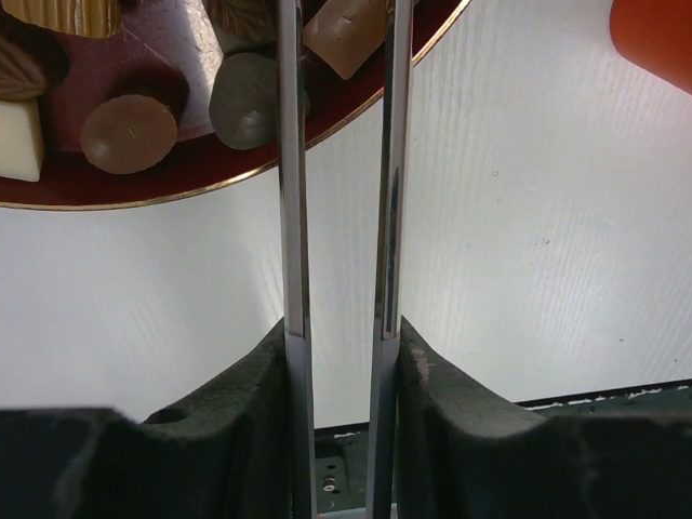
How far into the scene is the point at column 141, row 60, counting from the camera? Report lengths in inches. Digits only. 6.2
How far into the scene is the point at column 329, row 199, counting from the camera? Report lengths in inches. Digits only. 8.1
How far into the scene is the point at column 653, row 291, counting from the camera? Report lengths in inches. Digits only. 10.4
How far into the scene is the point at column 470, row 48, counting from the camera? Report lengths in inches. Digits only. 6.7
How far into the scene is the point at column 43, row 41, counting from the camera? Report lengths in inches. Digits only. 5.7
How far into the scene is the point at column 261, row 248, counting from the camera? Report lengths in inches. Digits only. 8.6
